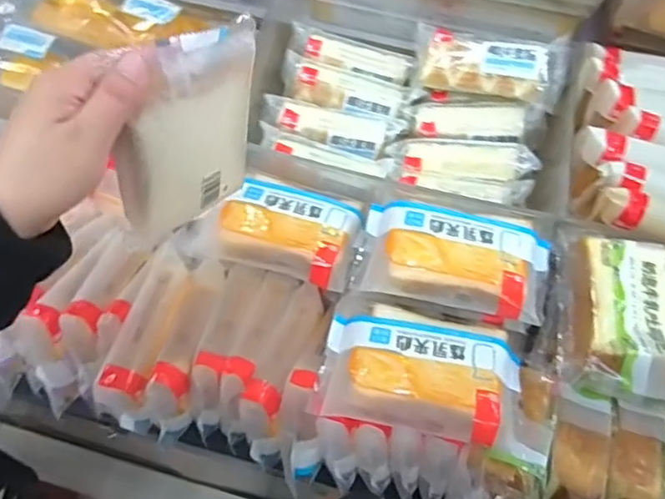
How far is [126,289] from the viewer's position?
0.480 meters

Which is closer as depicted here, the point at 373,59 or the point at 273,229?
the point at 273,229

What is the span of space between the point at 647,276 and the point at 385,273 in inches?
7.67

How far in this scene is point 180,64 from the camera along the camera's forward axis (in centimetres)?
33.7

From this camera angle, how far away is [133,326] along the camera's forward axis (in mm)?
458

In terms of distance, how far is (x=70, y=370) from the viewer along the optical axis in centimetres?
47.3

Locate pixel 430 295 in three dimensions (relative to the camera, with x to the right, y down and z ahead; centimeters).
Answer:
(7.2, 3.4, 44.2)

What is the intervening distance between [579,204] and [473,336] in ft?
0.547

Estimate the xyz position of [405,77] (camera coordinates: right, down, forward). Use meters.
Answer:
(0.076, -0.179, 0.620)

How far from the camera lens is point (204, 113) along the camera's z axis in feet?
1.183

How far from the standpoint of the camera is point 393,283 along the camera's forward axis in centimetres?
44.4

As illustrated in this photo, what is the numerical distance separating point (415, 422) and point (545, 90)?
347 mm

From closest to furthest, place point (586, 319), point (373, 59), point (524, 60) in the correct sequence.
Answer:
point (586, 319) → point (524, 60) → point (373, 59)

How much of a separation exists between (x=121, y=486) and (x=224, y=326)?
101.3 cm

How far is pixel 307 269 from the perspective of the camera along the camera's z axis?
1.570 feet

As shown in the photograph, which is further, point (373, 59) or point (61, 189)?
point (373, 59)

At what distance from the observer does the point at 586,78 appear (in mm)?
541

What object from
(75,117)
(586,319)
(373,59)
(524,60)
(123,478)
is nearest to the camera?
(75,117)

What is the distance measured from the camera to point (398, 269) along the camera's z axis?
446mm

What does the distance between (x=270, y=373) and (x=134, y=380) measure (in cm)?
9.8

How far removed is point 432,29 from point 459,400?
0.368 meters

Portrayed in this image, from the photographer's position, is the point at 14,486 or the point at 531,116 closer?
the point at 531,116

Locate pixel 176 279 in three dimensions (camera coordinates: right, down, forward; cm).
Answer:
(-12.2, 2.3, 47.4)
